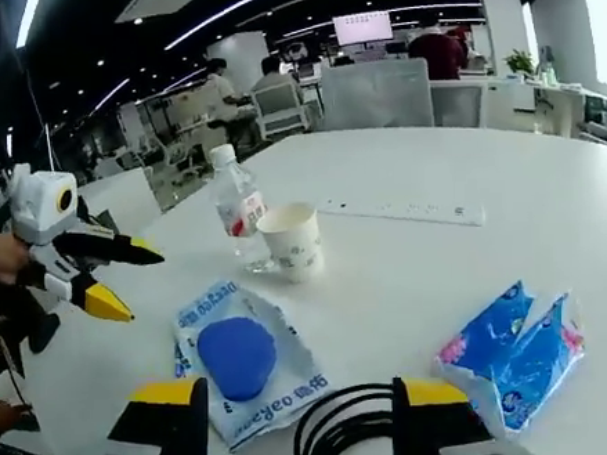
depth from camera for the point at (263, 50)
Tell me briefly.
It's 464.0 centimeters away.

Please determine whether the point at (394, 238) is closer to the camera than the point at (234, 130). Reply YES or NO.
YES

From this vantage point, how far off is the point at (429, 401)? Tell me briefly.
Close to 7.5 centimeters.

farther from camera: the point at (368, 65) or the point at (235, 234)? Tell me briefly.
It would be the point at (368, 65).

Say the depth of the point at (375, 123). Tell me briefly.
Approximately 109.4 centimeters.

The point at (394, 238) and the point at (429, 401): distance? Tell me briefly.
Estimated: 34.4 centimeters.

